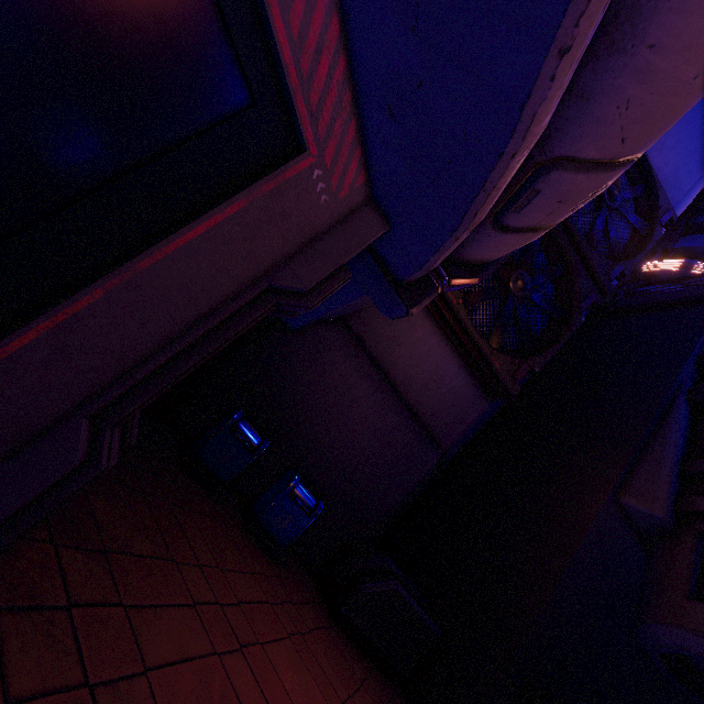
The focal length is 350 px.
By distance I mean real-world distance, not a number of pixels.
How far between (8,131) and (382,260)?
2.11m

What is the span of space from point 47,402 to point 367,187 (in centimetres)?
211

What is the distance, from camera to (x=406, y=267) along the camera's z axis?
2576 millimetres

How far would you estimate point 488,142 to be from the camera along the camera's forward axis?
4.86 feet

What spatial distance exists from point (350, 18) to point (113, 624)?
3615 mm

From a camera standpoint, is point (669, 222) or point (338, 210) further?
point (669, 222)

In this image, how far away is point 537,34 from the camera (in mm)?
1127

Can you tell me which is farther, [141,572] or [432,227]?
[141,572]

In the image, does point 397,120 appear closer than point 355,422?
Yes

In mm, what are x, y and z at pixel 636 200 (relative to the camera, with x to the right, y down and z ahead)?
(8671, -4612, 10734)

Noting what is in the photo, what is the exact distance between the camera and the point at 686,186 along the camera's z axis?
486 inches

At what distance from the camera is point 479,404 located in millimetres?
9234

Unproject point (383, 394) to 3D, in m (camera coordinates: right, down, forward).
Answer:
(0.74, 1.00, 8.34)

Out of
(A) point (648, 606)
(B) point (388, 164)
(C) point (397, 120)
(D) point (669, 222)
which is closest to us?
(C) point (397, 120)

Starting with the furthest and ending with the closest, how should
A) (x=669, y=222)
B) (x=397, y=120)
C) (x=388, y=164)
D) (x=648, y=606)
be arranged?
(x=669, y=222) > (x=648, y=606) > (x=388, y=164) > (x=397, y=120)

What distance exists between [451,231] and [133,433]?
254 cm

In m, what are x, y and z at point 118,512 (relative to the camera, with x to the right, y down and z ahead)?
(-2.09, 1.43, 3.15)

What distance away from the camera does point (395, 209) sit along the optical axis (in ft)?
7.34

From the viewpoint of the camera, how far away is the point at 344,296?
3.87m

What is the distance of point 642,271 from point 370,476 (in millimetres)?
22780

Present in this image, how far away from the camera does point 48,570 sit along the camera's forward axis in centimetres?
211

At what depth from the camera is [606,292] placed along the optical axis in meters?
9.62

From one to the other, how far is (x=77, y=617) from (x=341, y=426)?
240 inches
